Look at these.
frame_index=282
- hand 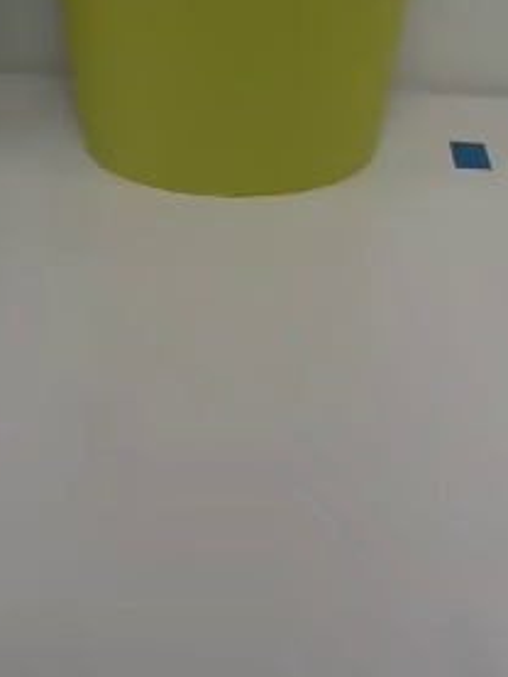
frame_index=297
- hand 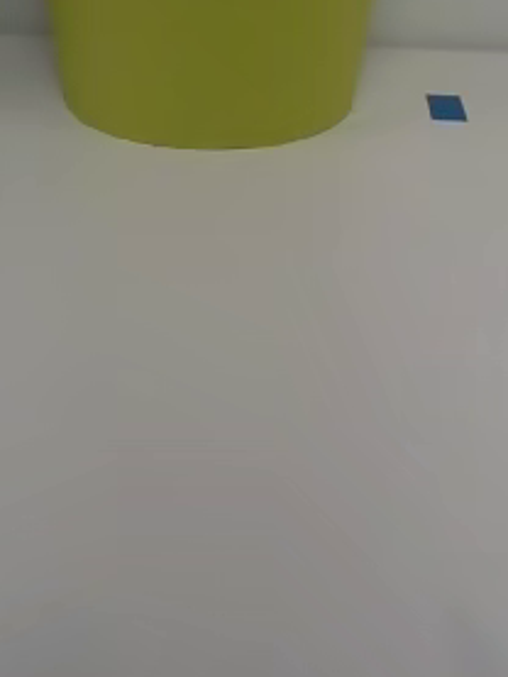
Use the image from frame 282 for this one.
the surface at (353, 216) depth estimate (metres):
0.43
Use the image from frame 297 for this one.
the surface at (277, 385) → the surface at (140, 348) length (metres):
0.05
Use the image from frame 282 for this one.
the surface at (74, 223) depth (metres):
0.42
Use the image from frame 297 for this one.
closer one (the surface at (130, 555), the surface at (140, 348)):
surface at (130, 555)
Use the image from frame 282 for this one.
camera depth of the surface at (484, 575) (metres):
0.26
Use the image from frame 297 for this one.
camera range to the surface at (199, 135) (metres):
0.45
